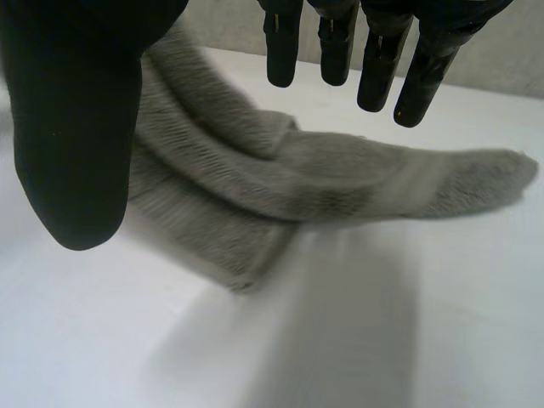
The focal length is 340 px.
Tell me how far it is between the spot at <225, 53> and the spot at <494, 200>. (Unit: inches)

Roughly 23.4 inches in a straight line.

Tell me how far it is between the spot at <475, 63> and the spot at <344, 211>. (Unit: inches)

Roughly 17.0 inches in a straight line.

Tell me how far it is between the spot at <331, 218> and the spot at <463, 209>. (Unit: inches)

Roughly 5.8 inches in a straight line.

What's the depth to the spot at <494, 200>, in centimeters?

About 37.7 centimeters.

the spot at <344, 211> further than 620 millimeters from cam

No

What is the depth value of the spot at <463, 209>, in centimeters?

I'd estimate 36.7 centimeters.

